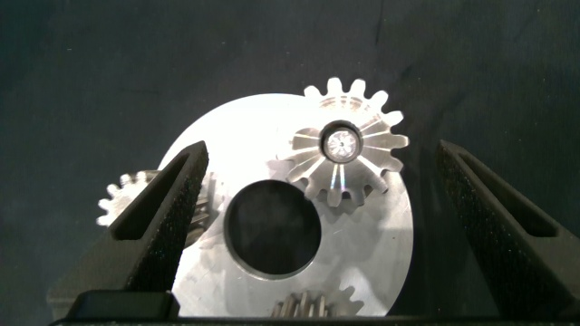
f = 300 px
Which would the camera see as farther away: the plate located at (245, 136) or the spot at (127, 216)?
The plate located at (245, 136), it's more distant.
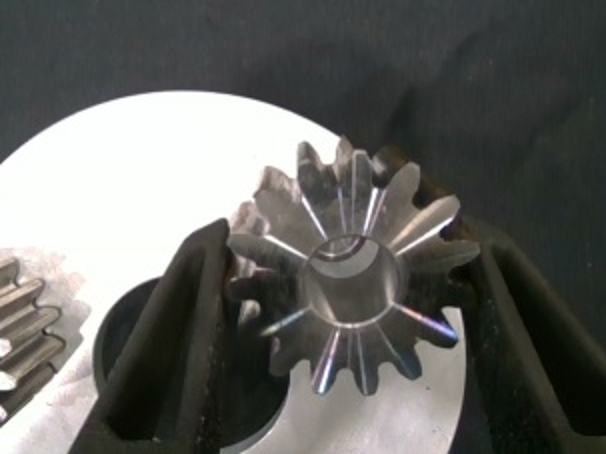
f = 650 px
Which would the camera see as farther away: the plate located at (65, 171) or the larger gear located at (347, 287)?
The plate, it's more distant.
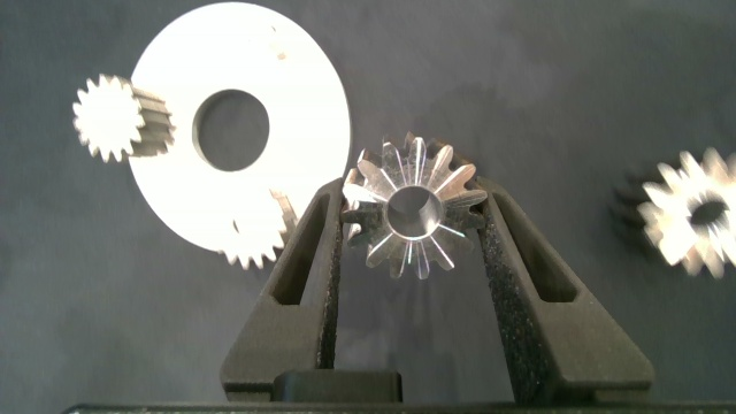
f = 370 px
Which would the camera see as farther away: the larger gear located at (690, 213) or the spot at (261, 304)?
The larger gear located at (690, 213), it's more distant.
